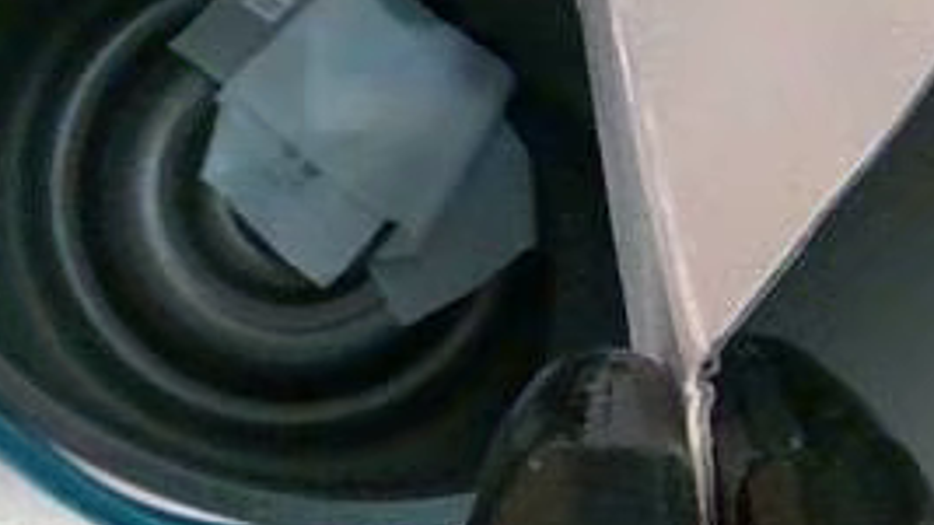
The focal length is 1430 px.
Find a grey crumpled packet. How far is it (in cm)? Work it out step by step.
Position in the image: (355, 131)
Opposite edges: (256, 238), (461, 33)
Size in pixels = √((461 − 256)² + (238 − 33)²) = 290 px
True size ≈ 12.7 cm
Distance = focal length × true size / size in pixels = 1430 × 12.7 / 290 = 62.6 cm
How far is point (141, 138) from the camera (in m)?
0.620
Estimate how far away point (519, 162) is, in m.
0.626
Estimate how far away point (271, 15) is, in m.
0.635
